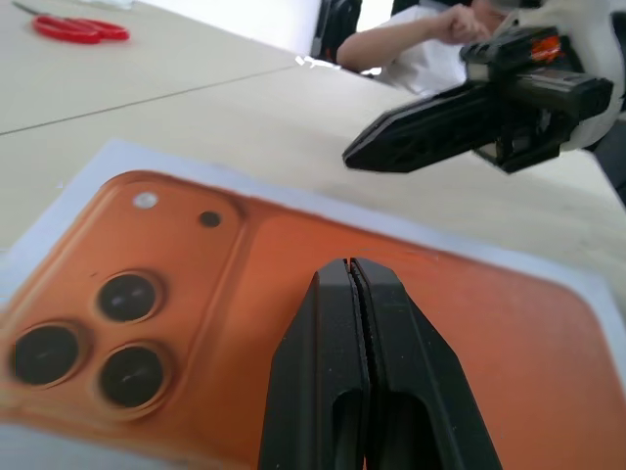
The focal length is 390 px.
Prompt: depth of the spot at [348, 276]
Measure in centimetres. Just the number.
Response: 8.2

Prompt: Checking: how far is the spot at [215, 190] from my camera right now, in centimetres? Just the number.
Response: 14.3

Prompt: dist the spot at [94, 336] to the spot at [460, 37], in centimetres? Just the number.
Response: 94.0

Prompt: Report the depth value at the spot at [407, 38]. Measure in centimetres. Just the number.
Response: 89.7

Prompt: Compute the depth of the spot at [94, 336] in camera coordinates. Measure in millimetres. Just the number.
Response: 97

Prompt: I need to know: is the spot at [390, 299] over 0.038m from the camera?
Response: yes

